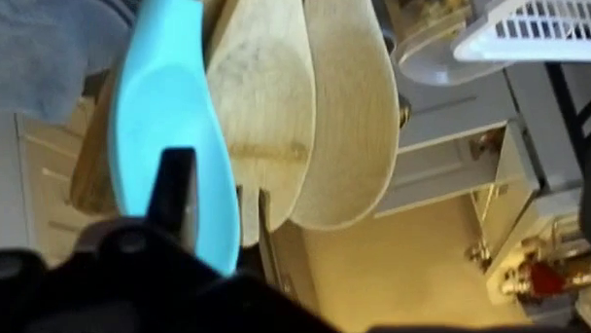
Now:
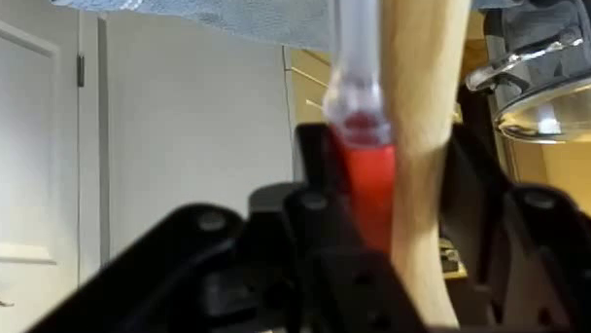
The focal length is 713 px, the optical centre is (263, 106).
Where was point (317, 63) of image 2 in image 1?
[61, 133]
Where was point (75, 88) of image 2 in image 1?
out of view
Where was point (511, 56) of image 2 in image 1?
hidden
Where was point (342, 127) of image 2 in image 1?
moved
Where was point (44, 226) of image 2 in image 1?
out of view
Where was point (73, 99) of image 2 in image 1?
out of view
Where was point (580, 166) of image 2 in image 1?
hidden
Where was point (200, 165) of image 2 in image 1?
out of view
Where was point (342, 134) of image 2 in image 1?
moved
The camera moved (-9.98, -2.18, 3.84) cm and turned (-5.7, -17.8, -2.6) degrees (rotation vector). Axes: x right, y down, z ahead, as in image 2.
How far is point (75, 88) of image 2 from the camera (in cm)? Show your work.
Match in image 1: out of view, so can't triangulate
Estimated depth ≈ 219.0 cm
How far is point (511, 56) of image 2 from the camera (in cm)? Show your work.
Match in image 1: hidden, so can't triangulate
Estimated depth ≈ 59.9 cm
